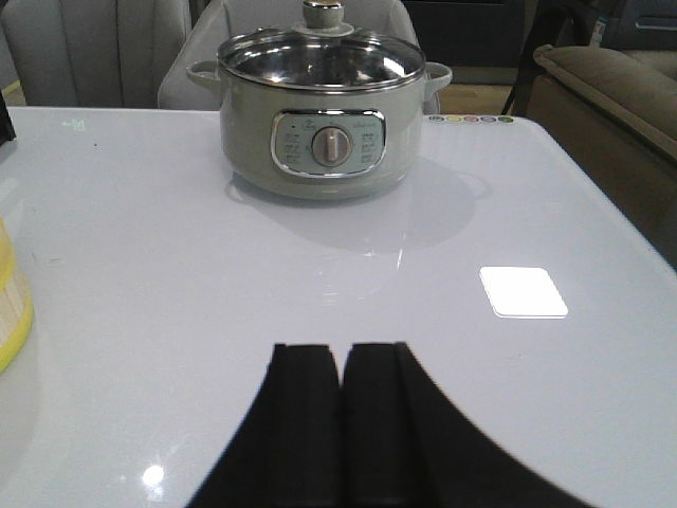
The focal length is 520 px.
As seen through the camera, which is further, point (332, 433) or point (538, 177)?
point (538, 177)

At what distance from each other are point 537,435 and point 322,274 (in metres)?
0.23

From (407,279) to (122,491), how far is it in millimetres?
289

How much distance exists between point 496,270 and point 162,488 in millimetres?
349

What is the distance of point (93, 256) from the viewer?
0.51 metres

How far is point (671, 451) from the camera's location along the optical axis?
0.35 m

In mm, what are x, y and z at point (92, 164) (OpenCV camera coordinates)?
(-309, -98, 669)

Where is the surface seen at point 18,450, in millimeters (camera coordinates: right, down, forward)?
(-205, 135, 340)

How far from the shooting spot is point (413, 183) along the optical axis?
2.168 ft

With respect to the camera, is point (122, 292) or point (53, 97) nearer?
point (122, 292)

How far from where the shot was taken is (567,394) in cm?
39.0

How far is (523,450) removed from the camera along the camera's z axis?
0.35 metres

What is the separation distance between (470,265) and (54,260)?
0.40 metres

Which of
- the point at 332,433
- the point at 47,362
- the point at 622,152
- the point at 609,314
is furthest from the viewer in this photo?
the point at 622,152

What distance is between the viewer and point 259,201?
610 mm

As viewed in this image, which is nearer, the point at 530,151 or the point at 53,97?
the point at 530,151

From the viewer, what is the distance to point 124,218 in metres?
0.57

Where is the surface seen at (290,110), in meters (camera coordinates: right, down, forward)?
(-0.045, -0.132, 0.526)

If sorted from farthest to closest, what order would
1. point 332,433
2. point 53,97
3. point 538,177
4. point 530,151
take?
point 53,97 > point 530,151 > point 538,177 > point 332,433

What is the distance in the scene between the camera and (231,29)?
917 mm

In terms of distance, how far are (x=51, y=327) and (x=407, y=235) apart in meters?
0.35

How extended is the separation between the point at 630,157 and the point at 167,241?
3.528ft

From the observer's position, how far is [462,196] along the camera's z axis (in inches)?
25.08
